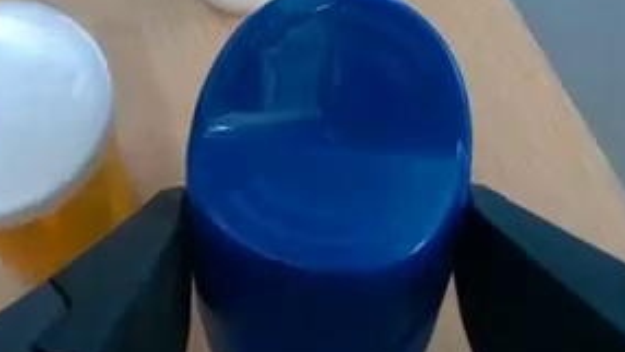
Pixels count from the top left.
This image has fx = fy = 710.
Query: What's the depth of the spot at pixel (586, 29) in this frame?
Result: 146.8 cm
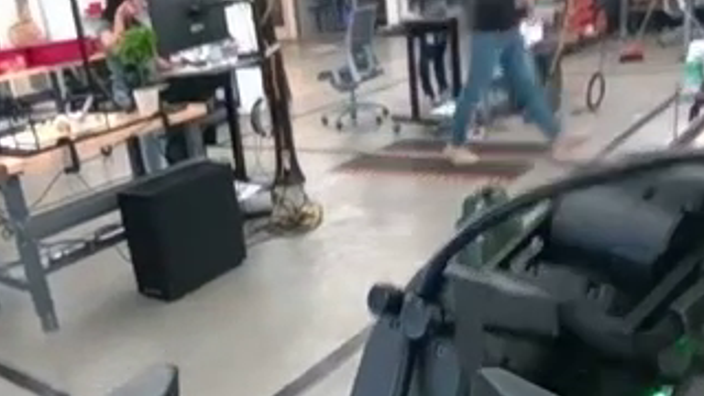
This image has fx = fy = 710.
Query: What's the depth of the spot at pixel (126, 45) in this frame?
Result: 364.1 cm
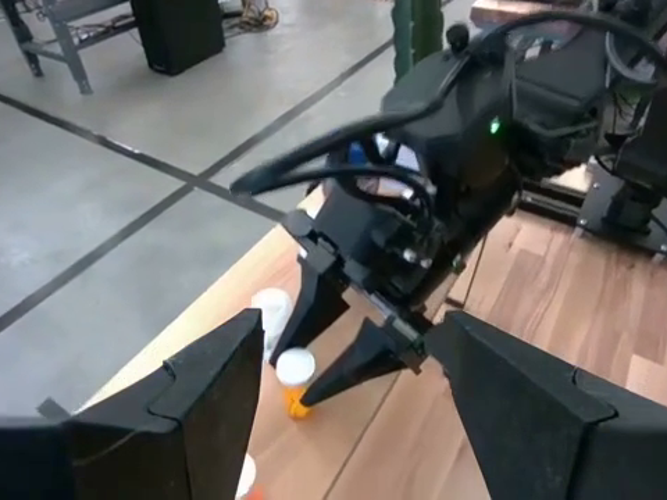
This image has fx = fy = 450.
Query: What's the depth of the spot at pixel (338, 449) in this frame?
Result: 32.2 cm
